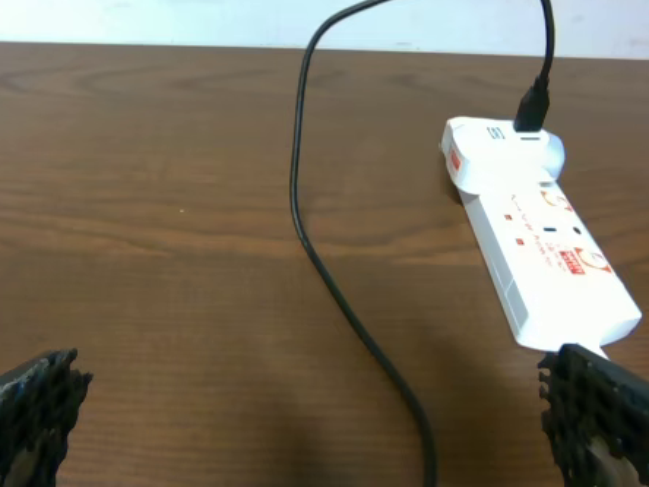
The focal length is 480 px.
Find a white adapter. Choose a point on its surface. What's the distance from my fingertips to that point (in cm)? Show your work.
Where the fingertips would meet: at (301, 395), depth ~ 9.5 cm
White adapter: at (567, 304), depth ~ 23.5 cm
Ahead = object depth - fingertip depth = 23.5 - 9.5 = 14.0 cm
Right of the fingertips ~ 13.2 cm
Down from the fingertips ~ 0.7 cm
Distance = sqrt(ahead**2 + right**2 + down**2) = sqrt(14.0**2 + 13.2**2 + 0.7**2) = 19.3 cm
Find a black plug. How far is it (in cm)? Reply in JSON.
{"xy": [535, 101], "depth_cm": 29.9}
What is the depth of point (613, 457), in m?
0.07
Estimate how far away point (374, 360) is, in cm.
24.3
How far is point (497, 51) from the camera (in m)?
0.56
